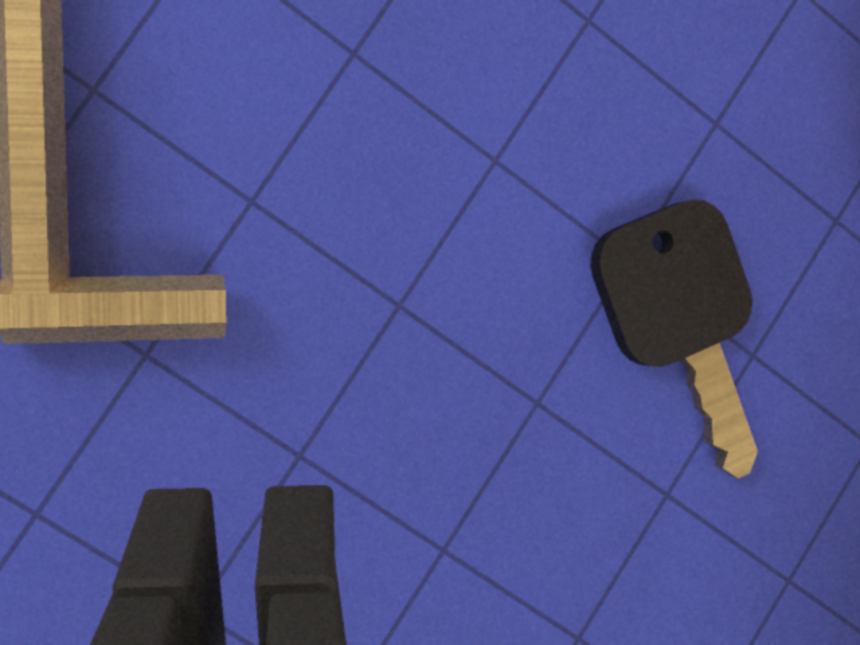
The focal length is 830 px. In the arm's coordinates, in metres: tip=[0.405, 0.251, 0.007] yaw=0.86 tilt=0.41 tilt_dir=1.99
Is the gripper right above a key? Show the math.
Key: pixel (681, 311)
Going straight down, the gripper lands at: (220, 481)
Offset right in the image ≈ 0.081 m
Offset up in the image ≈ 0.026 m
Image right, in the arm's axes = (cos(yaw), sin(yaw)) = (cos(0.86), sin(0.86)) = (0.652, 0.758)
Image up, in the arm's axes = (-sin(yaw), cos(yaw)) = (-0.758, 0.652)
Move = offset right × image right + offset up × image up = 0.081 × (0.652, 0.758) + 0.026 × (-0.758, 0.652) = (0.033, 0.078) m
Target = tip + move = (0.405, 0.251) + (0.033, 0.078) = (0.438, 0.329) m
Distance to move = √(0.033² + 0.078²) = 0.085 m
Lined up (within 0.02 m)? 0.085 ≥ 0.02, so no
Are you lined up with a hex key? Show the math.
Hex key: pixel (42, 212)
Going straight down, the gripper lands at: (220, 481)
Offset right in the image ≈ -0.025 m
Offset up in the image ≈ 0.043 m
Image right, in the arm's axes = (cos(yaw), sin(yaw)) = (cos(0.86), sin(0.86)) = (0.652, 0.758)
Image up, in the arm's axes = (-sin(yaw), cos(yaw)) = (-0.758, 0.652)
Move = offset right × image right + offset up × image up = -0.025 × (0.652, 0.758) + 0.043 × (-0.758, 0.652) = (-0.049, 0.009) m
Target = tip + move = (0.405, 0.251) + (-0.049, 0.009) = (0.356, 0.260) m
Distance to move = √((-0.049)² + 0.009²) = 0.050 m
Lined up (within 0.02 m)? 0.050 ≥ 0.02, so no
